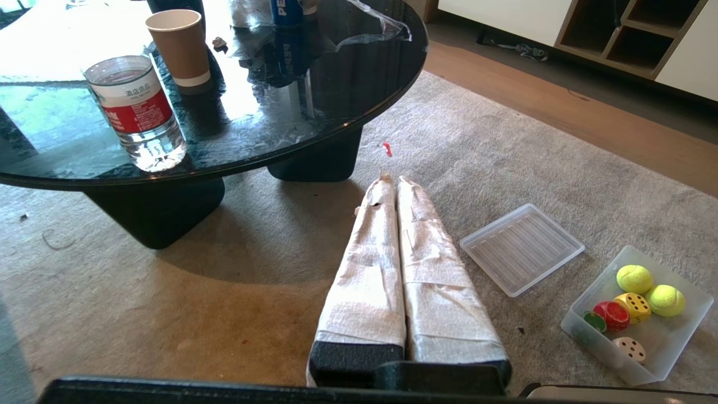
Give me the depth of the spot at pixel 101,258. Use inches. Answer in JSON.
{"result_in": 34.3}
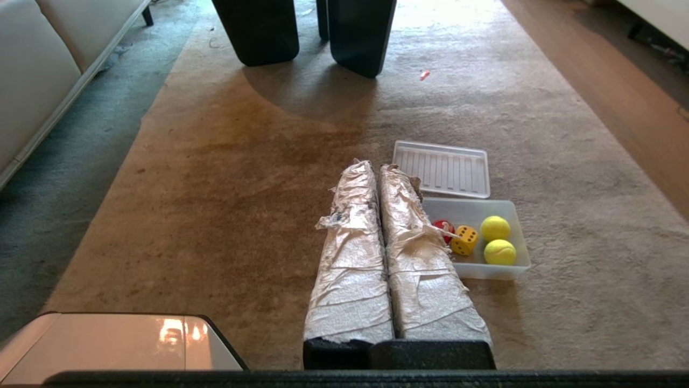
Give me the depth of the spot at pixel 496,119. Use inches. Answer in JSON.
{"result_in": 44.6}
